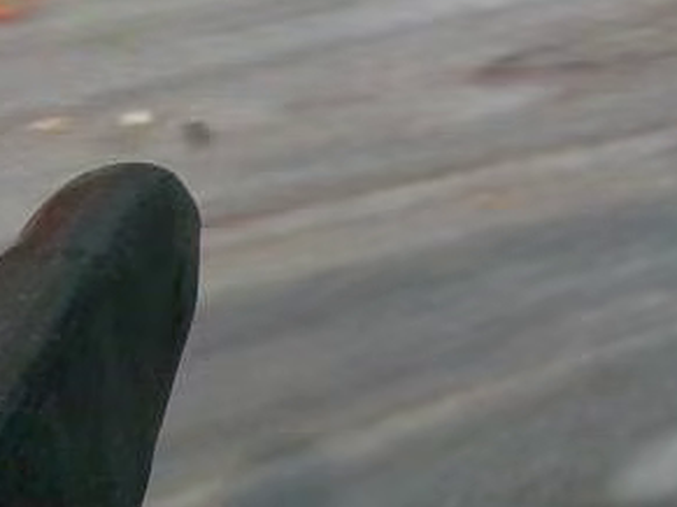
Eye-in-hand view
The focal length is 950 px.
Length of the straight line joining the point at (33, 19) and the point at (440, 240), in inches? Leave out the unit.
5.8
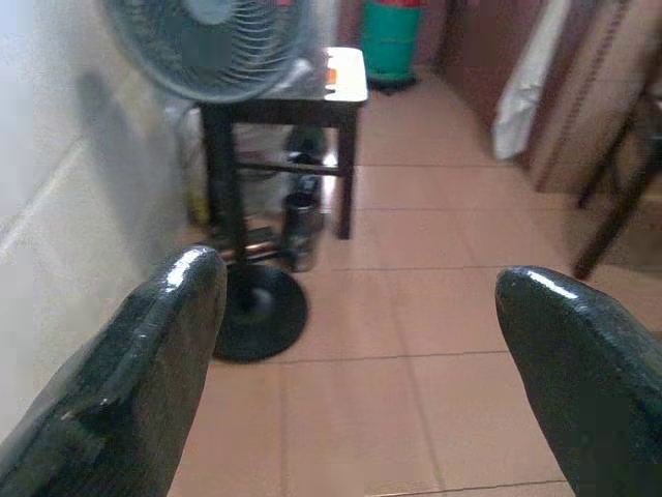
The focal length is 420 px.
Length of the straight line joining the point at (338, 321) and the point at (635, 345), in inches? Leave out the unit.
37.5
